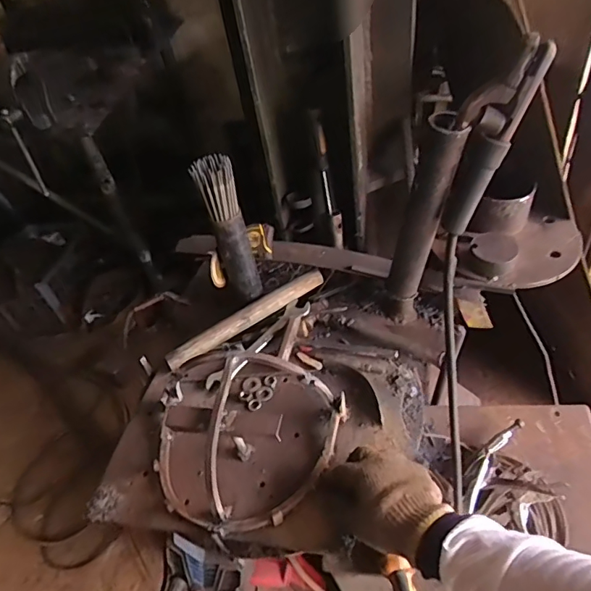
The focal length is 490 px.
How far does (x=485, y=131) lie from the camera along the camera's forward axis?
57.0cm

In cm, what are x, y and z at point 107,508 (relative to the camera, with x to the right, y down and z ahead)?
(-24.2, 27.5, 62.7)

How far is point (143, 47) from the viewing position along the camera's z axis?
1.484 meters

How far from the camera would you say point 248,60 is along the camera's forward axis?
2.360 ft

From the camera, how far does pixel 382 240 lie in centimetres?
105.9

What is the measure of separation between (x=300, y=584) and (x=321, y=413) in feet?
2.630

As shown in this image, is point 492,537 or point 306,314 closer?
point 492,537

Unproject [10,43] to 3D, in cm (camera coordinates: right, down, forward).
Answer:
(-100.0, -88.3, 170.6)

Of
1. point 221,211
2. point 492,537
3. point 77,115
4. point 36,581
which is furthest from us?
point 36,581

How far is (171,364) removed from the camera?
0.750 m

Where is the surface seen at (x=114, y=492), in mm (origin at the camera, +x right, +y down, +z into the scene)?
(-237, 259, 638)

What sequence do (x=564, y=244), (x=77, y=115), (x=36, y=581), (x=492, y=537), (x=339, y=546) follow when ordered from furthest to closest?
(x=36, y=581) → (x=77, y=115) → (x=564, y=244) → (x=339, y=546) → (x=492, y=537)

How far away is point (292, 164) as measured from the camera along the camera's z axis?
86.8 centimetres

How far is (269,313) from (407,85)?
1.459 ft

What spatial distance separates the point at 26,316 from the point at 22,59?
1033 mm

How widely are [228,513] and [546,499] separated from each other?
550 mm

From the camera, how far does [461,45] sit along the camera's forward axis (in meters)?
1.113

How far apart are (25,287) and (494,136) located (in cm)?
177.2

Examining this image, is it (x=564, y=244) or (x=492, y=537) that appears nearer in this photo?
(x=492, y=537)

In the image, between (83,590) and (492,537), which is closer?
(492,537)

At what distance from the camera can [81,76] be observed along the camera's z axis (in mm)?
1414

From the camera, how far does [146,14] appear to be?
1.461 meters

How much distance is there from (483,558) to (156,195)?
56.98 inches
